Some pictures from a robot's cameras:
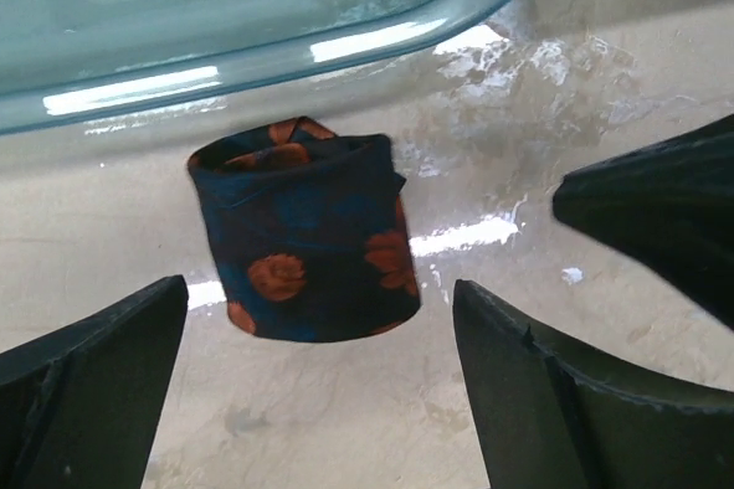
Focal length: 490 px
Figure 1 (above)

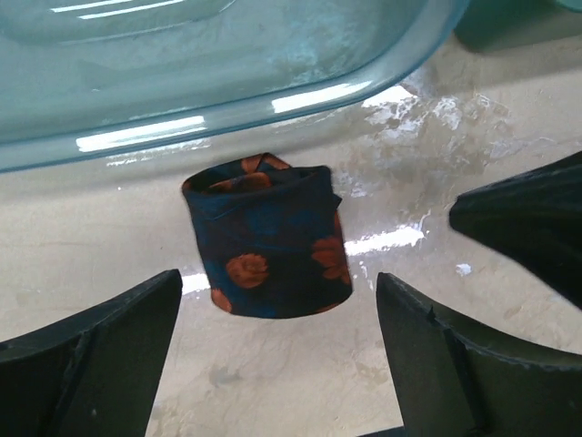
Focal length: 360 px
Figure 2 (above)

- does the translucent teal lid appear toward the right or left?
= left
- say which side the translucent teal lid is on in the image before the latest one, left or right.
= left
